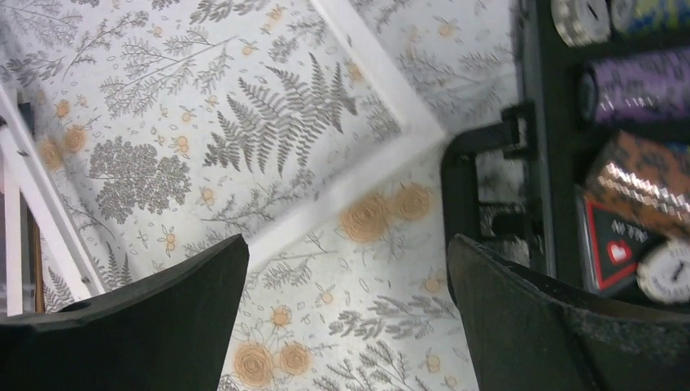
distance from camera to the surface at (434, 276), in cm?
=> Roughly 27.9 centimeters from the viewpoint.
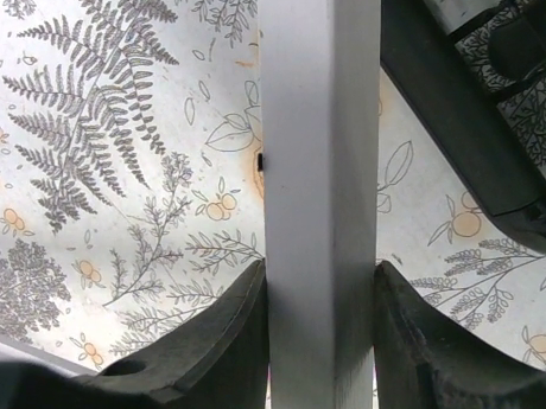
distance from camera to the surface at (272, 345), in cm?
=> Roughly 13.0 centimeters from the viewpoint.
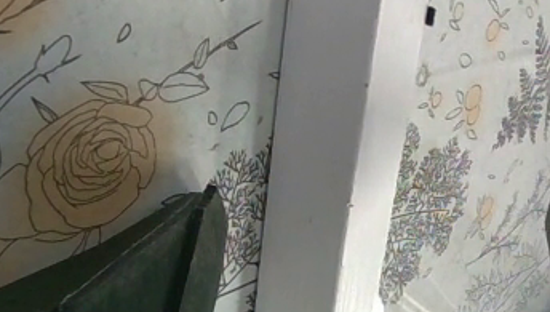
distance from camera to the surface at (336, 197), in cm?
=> Roughly 15.5 centimeters from the viewpoint.
